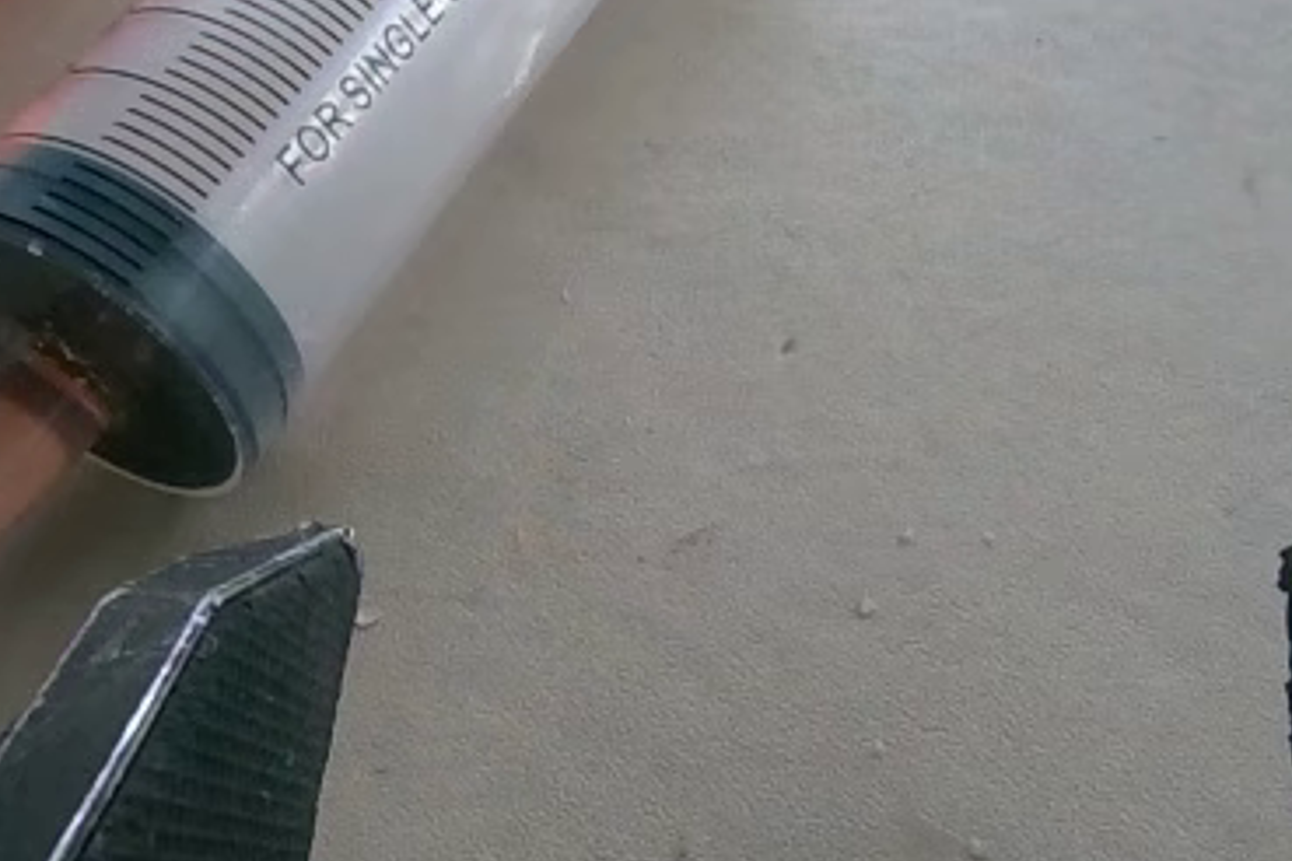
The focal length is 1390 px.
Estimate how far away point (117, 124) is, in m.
0.14
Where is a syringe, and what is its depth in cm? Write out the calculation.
Location: (183, 229)
Edge pixels: (143, 1), (400, 258)
Span in the image = √((400 − 143)² + (258 − 1)²) = 363 px
True span ≈ 3.8 cm
Depth = focal length × true span ÷ span in the image = 1390 × 3.8 ÷ 363 = 14.6 cm
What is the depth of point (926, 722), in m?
0.13
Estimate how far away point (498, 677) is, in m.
0.14
